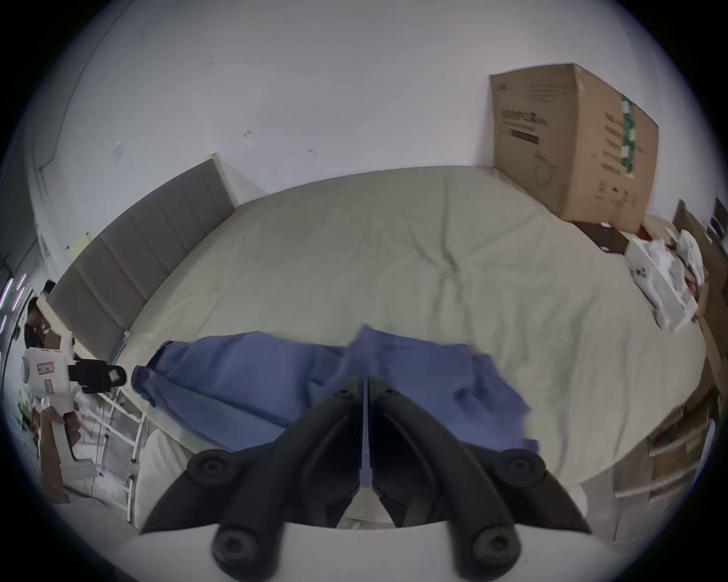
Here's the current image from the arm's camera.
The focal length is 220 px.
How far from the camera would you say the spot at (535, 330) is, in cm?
25.4 cm
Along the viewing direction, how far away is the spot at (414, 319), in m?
0.315 m
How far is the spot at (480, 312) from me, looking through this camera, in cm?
29.8 cm
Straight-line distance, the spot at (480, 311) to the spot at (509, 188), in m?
0.644 m
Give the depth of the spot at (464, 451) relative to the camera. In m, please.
0.049 m
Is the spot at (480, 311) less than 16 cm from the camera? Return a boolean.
false
